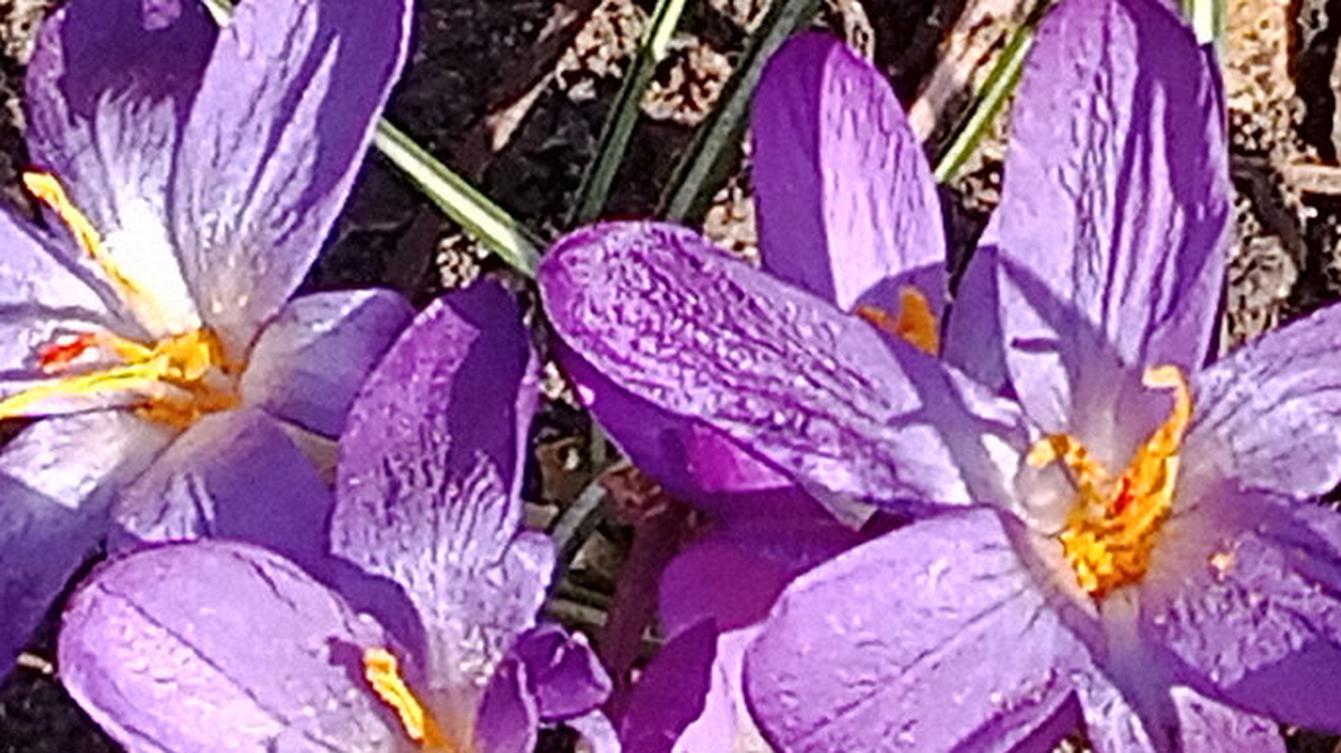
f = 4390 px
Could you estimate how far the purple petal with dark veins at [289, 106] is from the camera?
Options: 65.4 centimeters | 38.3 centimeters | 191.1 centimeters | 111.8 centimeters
38.3 centimeters
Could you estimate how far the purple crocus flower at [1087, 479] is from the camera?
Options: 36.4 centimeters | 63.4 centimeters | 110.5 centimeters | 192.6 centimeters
36.4 centimeters
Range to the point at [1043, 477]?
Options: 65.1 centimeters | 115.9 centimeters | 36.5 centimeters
36.5 centimeters
